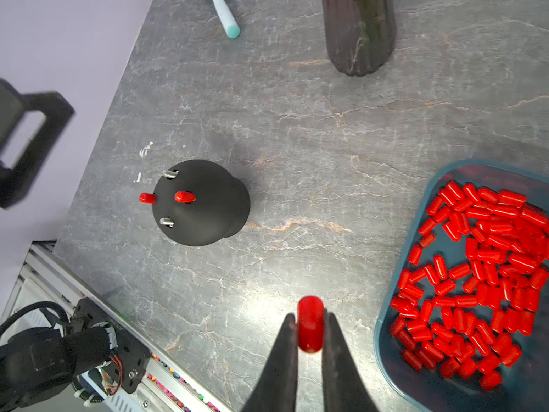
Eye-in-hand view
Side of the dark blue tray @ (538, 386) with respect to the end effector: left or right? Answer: right
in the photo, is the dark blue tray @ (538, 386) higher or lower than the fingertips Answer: lower
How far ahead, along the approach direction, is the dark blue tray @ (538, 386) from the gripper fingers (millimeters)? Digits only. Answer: 71
